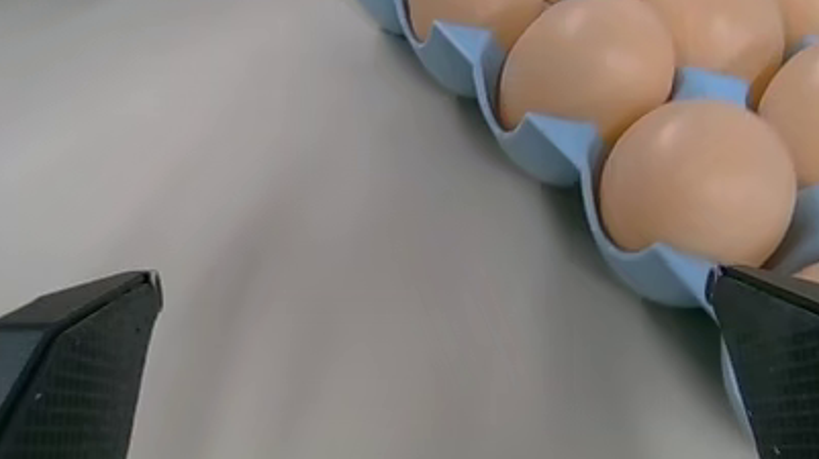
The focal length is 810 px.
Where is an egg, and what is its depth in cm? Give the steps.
Location: (699, 180)
Endpoints: (605, 166), (795, 191)
Span in the image = sqrt((795 - 605)^2 + (191 - 166)^2) = 192 px
Physical span ≈ 4.1 cm
Depth = focal length * physical span / span in the image = 810 * 4.1 / 192 = 17.3 cm
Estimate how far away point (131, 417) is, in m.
0.093
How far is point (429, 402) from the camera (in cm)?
16.4
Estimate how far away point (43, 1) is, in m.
0.273
